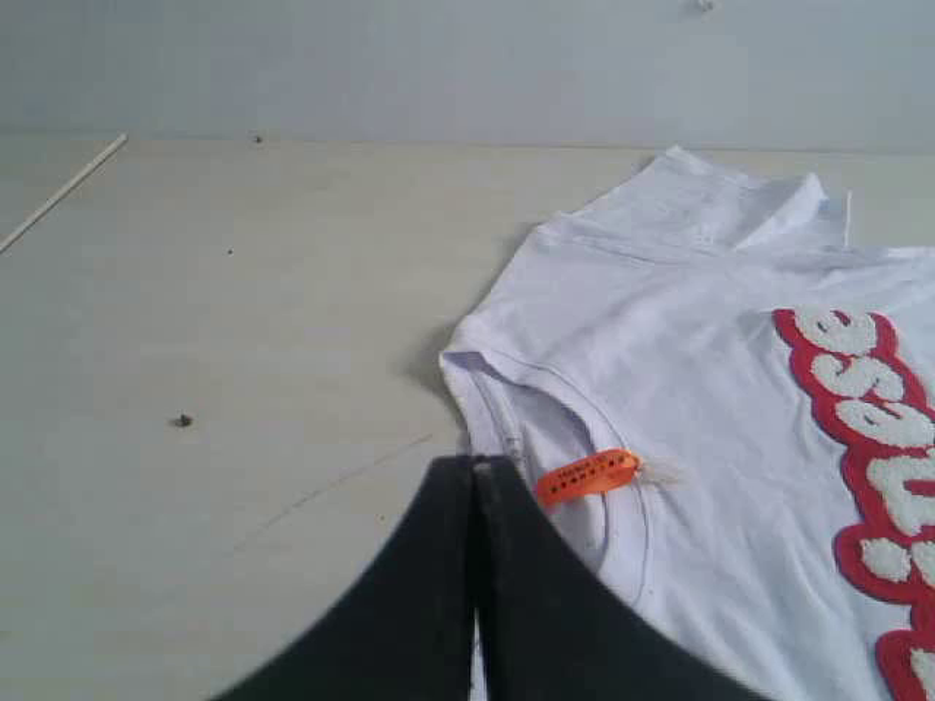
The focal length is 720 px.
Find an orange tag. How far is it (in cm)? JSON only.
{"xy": [588, 476], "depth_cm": 32.1}
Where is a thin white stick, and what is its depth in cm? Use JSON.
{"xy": [66, 189], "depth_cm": 58.9}
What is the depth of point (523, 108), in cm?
64.2
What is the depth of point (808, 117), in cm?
63.7
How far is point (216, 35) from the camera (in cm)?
61.0
